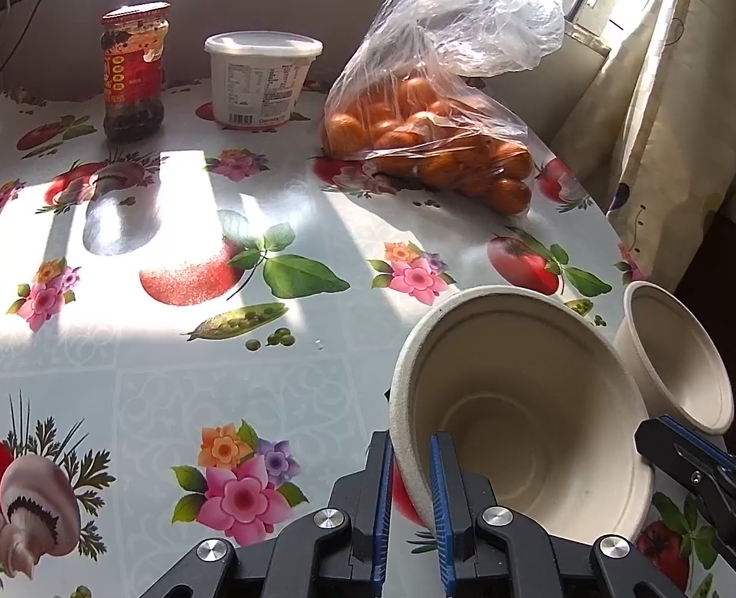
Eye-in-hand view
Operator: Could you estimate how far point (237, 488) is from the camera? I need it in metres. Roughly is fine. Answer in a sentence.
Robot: In camera coordinates, point (237, 488) has a depth of 0.14 m.
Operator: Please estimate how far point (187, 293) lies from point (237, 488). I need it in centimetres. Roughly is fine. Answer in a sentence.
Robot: The distance separating point (187, 293) and point (237, 488) is roughly 11 cm.
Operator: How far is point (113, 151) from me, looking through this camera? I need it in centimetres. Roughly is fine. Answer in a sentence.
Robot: Point (113, 151) sits 28 cm from the camera.
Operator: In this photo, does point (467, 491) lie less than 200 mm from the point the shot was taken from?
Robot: yes
